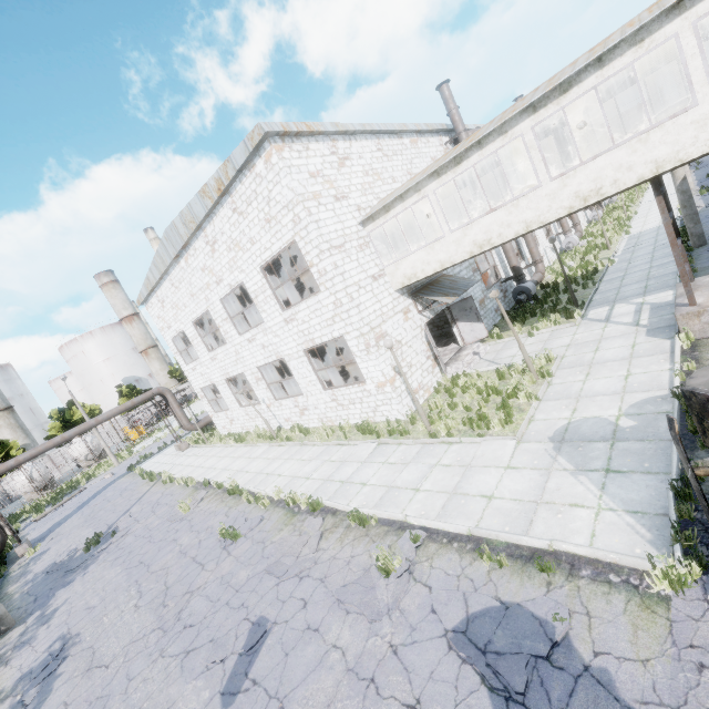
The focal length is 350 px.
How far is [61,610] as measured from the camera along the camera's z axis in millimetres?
12148

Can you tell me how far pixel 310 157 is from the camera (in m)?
12.9

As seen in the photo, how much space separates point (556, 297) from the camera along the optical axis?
1773cm

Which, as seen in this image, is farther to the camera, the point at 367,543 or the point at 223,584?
the point at 223,584

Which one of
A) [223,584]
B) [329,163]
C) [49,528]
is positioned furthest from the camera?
[49,528]

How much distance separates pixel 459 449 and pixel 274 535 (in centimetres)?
590

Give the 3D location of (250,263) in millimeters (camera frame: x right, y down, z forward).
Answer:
(-4497, -3968, 15391)

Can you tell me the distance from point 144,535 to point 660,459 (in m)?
17.8

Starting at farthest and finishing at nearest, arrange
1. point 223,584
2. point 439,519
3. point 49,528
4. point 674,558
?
point 49,528 → point 223,584 → point 439,519 → point 674,558

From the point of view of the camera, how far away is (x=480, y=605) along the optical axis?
18.2ft

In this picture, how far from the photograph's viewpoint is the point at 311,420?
17.9 m

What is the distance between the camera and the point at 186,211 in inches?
637

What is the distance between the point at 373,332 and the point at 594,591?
9.63 m

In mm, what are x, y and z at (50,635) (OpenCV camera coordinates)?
(-9402, 8683, 10961)

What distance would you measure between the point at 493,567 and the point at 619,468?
3.17 metres

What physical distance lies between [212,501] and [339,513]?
796cm

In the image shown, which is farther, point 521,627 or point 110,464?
point 110,464

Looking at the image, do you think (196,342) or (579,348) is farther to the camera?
(196,342)

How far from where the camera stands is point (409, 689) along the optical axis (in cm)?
496

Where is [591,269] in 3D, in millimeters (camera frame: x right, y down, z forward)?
(14084, -5046, 21109)

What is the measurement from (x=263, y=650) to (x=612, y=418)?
29.1 ft

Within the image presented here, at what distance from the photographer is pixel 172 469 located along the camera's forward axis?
2398 centimetres

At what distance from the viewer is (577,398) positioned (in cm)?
961
